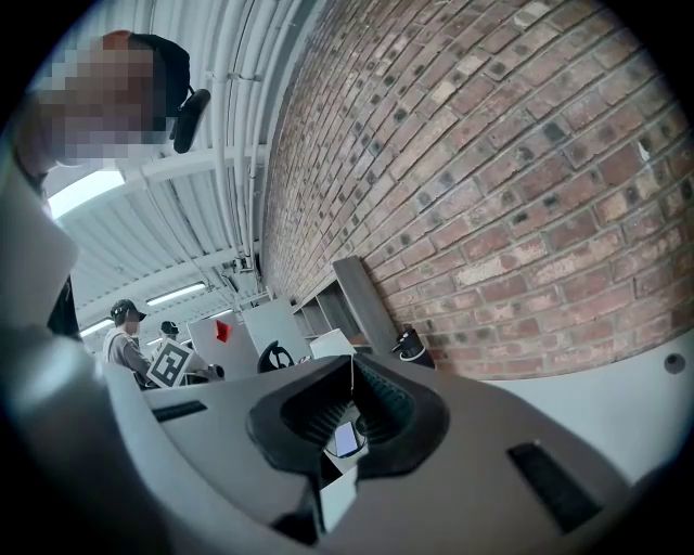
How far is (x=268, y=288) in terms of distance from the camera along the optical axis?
9.564 feet

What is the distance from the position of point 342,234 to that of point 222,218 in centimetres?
222.0

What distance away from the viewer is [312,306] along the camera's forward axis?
3.449 feet

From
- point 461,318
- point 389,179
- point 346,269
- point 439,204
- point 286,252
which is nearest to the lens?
point 439,204

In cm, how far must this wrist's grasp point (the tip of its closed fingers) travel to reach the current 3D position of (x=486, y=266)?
39.9

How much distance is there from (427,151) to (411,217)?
0.182 meters

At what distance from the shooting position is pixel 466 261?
1.183 ft

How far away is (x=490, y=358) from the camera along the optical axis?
359mm

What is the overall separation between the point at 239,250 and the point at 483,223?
280.0 centimetres

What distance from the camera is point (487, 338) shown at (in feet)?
1.179

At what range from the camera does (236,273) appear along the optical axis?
3003mm

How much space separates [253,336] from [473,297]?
1670 mm

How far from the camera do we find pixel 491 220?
0.286 metres

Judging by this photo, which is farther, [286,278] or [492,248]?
[286,278]

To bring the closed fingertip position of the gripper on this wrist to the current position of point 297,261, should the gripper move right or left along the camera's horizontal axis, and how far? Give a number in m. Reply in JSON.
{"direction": "left", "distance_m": 0.422}

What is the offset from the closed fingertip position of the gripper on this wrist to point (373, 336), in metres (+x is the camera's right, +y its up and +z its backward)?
(0.086, -0.162, -0.452)

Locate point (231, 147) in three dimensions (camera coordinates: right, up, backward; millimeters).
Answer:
(-1110, 1187, -1096)

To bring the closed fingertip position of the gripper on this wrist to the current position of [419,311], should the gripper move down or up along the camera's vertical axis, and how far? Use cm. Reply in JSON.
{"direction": "down", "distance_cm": 6.8}

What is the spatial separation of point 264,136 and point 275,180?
0.589 m

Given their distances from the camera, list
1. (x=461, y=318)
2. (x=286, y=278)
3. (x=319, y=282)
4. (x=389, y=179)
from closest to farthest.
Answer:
(x=461, y=318)
(x=389, y=179)
(x=319, y=282)
(x=286, y=278)

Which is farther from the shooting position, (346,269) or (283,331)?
(283,331)

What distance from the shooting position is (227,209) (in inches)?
53.70

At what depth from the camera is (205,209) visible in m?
1.593

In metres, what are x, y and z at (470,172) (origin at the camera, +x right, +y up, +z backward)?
(0.263, 0.228, -0.283)

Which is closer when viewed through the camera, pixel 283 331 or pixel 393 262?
pixel 393 262

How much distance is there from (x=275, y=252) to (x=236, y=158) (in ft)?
3.363

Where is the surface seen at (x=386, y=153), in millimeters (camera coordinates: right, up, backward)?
(105, 366, -421)
